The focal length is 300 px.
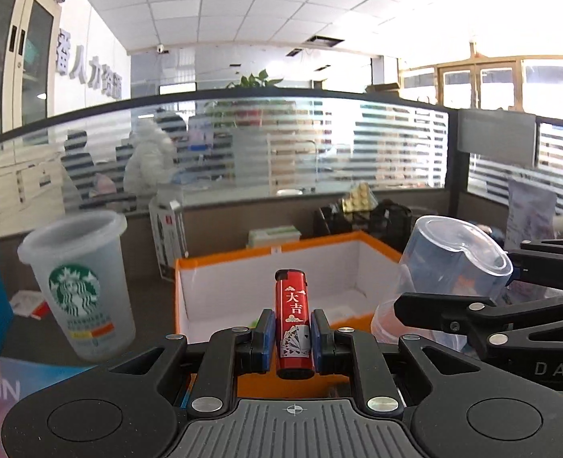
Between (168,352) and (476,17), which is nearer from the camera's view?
(168,352)

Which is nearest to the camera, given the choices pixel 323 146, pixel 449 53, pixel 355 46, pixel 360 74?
pixel 323 146

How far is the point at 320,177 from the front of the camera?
0.620 metres

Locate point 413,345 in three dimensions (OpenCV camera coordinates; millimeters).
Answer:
(40, 35, 81)

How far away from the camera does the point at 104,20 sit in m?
2.430

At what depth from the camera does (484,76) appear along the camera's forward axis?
3.329 m

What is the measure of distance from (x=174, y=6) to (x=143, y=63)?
174.8 centimetres

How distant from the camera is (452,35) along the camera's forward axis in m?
3.343

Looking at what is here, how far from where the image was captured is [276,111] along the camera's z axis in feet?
1.819

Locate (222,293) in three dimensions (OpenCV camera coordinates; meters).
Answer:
(-0.086, 0.093, 0.424)

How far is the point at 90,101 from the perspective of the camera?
247.1 centimetres

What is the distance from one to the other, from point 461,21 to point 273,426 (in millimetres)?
4603

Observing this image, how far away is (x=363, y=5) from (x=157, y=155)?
369.8 centimetres

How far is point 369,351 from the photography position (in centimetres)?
8.1

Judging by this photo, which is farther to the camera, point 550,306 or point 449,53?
point 449,53

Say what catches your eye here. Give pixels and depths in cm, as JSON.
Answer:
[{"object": "container", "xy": [452, 272], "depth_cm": 12.9}, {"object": "open orange box", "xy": [211, 272], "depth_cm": 40.8}, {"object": "red lighter", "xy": [294, 320], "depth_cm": 13.0}]

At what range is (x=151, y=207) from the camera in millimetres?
508

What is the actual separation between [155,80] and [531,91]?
564.0 cm
